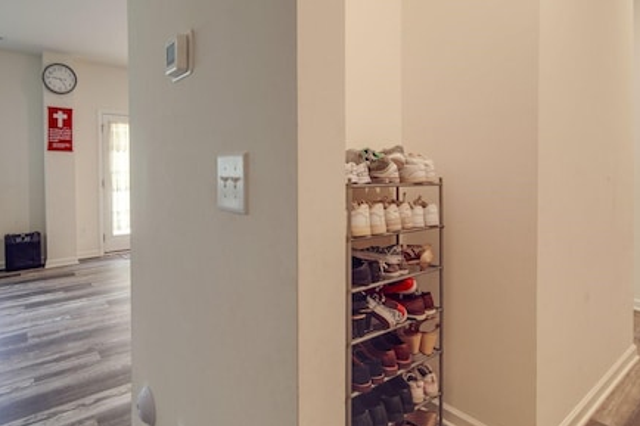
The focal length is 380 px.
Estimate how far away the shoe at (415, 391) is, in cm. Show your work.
Edges: (410, 372), (421, 404)
Physical span parallel to the image plane: about 13.9 cm
Span in the image = sqrt((421 - 410)^2 + (404 - 372)^2) = 34 px
Distance = focal length * physical span / span in the image = 380 * 13.9 / 34 = 155.4 cm
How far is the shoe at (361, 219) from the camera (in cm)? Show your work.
Edges: (359, 203), (360, 236)
Physical span parallel to the image plane: about 12.0 cm
Span in the image = sqrt((360 - 359)^2 + (236 - 203)^2) = 33 px
Distance = focal length * physical span / span in the image = 380 * 12.0 / 33 = 138.2 cm
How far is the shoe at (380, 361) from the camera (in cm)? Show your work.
Edges: (363, 343), (396, 373)
Physical span parallel to the image plane: about 17.2 cm
Span in the image = sqrt((396 - 363)^2 + (373 - 343)^2) = 45 px
Distance = focal length * physical span / span in the image = 380 * 17.2 / 45 = 145.2 cm
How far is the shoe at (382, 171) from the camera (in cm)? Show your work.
Edges: (368, 171), (398, 171)
Physical span parallel to the image plane: about 11.6 cm
Span in the image = 398 - 368 = 30 px
Distance = focal length * physical span / span in the image = 380 * 11.6 / 30 = 146.9 cm
